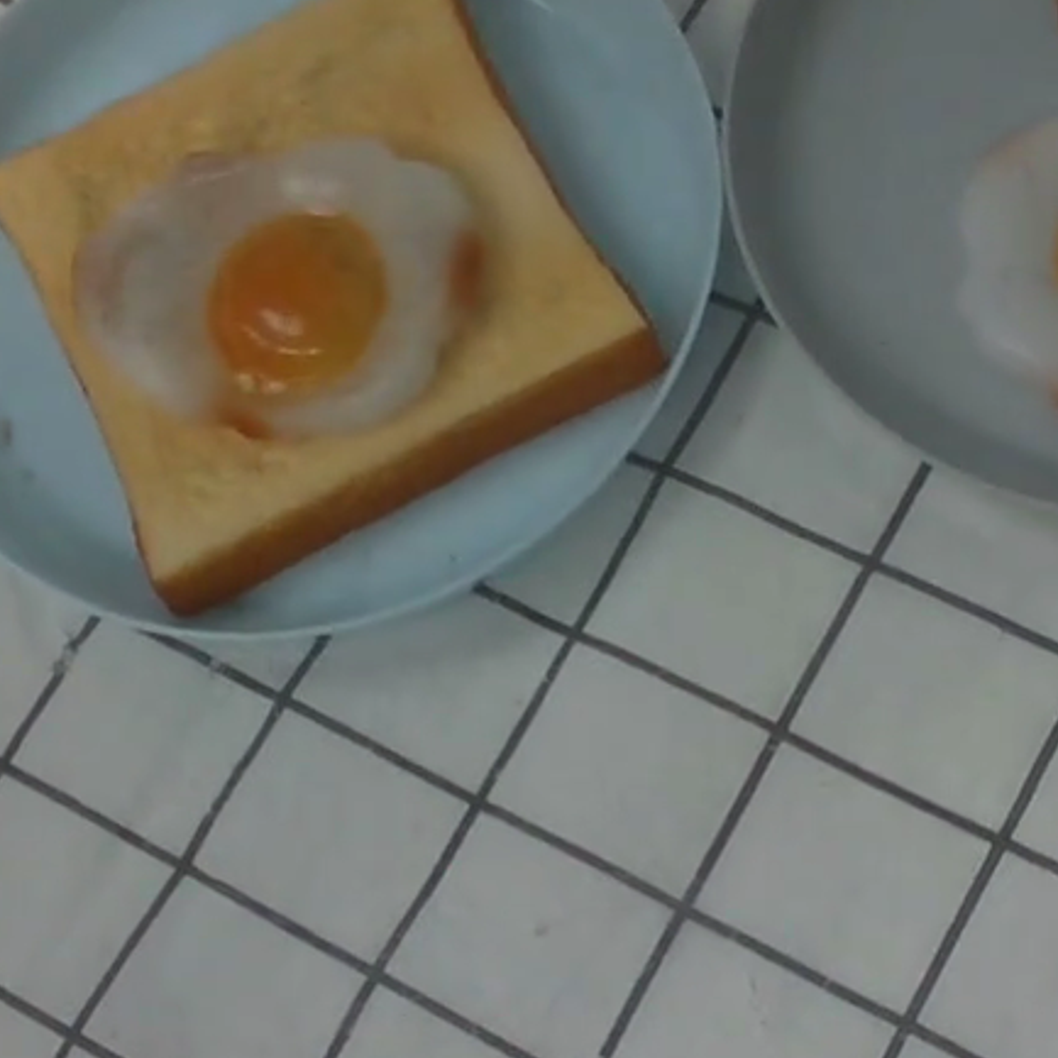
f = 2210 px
Where, right or left, would the toast be in a top-bottom flipped copy of the picture? Answer in JSON.
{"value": "left"}
If I push the toast from its left side, will it move away from the centre or toward the centre of the photo? Answer in JSON.
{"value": "toward the centre"}
